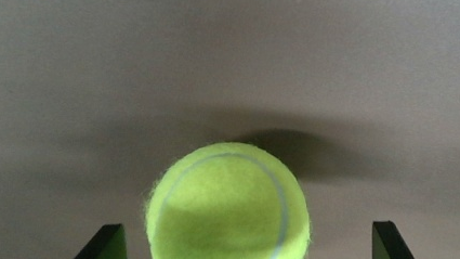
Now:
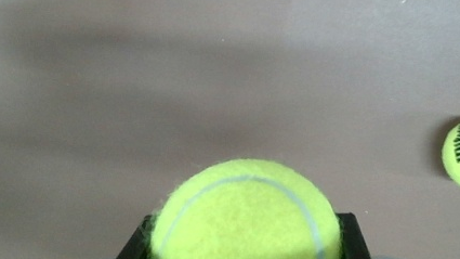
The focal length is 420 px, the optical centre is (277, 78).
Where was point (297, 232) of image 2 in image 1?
moved
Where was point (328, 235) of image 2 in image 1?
moved
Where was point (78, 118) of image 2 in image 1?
out of view
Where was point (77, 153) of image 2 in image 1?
out of view
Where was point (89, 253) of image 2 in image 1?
out of view
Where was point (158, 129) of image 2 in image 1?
out of view
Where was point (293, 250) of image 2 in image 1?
moved
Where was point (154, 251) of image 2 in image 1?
on the gripper
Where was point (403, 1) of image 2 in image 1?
out of view
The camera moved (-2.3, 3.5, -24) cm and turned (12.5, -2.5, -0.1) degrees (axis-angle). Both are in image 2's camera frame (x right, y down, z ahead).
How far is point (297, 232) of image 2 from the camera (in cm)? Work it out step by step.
Match in image 1: it moved, so can't triangulate
Depth by eye ≈ 11.5 cm
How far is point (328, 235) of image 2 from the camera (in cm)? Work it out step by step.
Match in image 1: it moved, so can't triangulate
Depth by eye ≈ 12.0 cm
